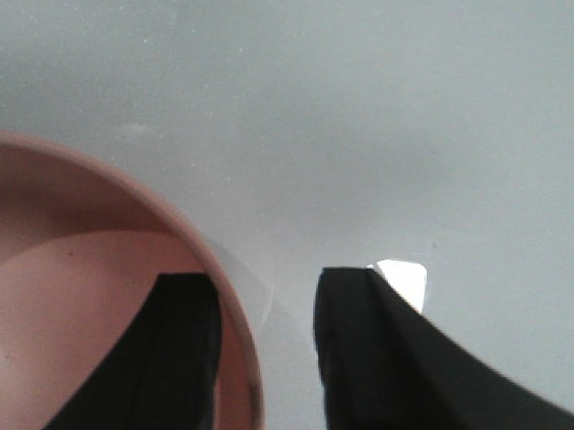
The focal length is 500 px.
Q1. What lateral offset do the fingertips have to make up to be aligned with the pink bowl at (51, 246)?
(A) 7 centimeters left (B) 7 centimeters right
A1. A

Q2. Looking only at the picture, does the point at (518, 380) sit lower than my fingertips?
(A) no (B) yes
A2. B

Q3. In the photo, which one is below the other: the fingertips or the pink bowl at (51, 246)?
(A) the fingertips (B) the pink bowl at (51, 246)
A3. A

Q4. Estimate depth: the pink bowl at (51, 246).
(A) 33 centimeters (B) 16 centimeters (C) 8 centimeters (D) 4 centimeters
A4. B

